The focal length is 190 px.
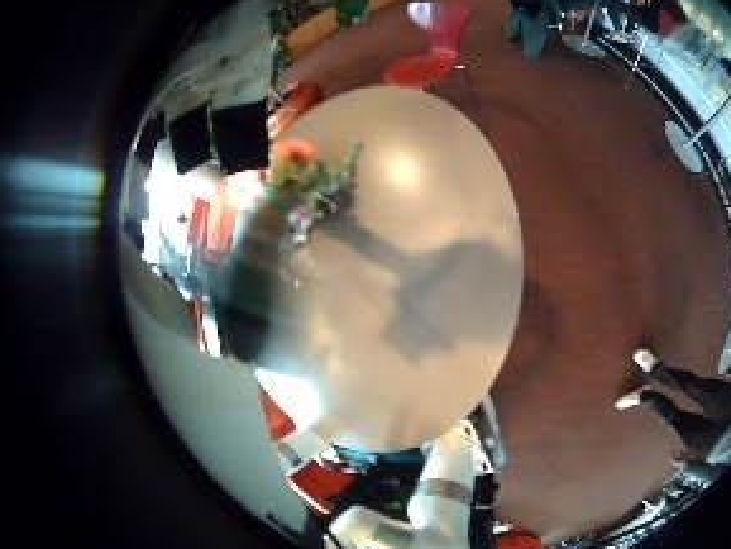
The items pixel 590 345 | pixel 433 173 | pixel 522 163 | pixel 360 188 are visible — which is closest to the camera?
pixel 433 173

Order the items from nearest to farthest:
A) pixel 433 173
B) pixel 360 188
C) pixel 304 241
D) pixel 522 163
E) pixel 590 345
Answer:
pixel 433 173
pixel 360 188
pixel 304 241
pixel 590 345
pixel 522 163

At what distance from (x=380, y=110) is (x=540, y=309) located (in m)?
1.12

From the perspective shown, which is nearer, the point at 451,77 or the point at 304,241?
the point at 304,241

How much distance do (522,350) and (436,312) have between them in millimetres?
933

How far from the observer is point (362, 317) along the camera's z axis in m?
0.34

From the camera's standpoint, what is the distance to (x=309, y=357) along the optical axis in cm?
41.8

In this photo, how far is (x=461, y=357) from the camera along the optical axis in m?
0.24

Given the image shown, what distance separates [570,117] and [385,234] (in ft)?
5.43

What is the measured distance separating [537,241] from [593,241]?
36.6cm

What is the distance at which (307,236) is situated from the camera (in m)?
0.43

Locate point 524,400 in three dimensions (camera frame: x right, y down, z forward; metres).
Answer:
(0.777, 0.806, 0.739)

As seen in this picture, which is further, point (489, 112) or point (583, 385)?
point (489, 112)

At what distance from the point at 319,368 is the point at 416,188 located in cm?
39.2

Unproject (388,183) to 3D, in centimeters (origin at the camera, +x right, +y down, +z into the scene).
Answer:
(3.1, -15.9, 32.0)

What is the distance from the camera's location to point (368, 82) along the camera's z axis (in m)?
1.46

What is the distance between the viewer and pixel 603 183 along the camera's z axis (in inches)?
16.04

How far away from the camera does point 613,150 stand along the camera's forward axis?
0.973 feet

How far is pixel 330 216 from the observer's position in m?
0.39

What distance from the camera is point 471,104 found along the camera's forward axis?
2.996 feet

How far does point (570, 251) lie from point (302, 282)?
1199mm

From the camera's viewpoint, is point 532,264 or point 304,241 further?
point 532,264

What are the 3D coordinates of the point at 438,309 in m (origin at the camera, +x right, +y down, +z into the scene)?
(0.100, 0.054, 0.262)
